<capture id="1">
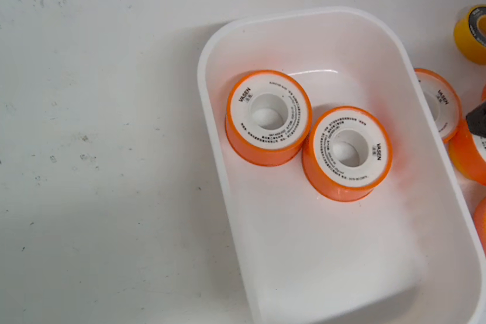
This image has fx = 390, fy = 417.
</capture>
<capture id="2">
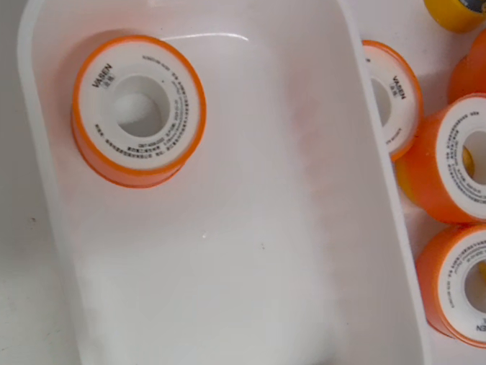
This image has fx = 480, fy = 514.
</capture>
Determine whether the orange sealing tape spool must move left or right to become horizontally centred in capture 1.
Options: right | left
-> left
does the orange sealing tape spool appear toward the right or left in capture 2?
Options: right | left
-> left
